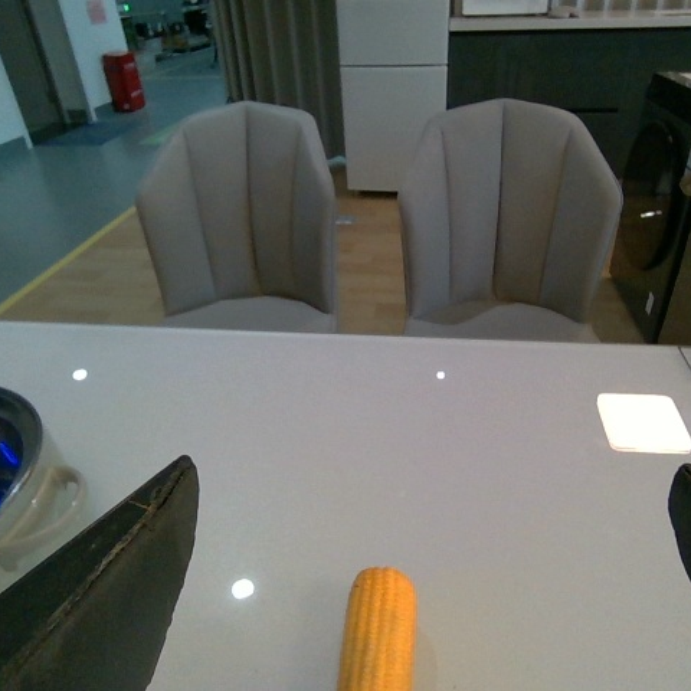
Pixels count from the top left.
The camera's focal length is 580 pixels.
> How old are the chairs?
Can't tell from the photo.
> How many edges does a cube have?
A cube has twelve edges.
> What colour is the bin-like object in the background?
The bin-like object in the background is red.
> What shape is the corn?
Long and rounded, like a cylinder.
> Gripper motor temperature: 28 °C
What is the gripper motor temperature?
28 °C
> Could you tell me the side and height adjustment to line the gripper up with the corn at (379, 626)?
Left: 1.3 cm / down: 27.8 cm
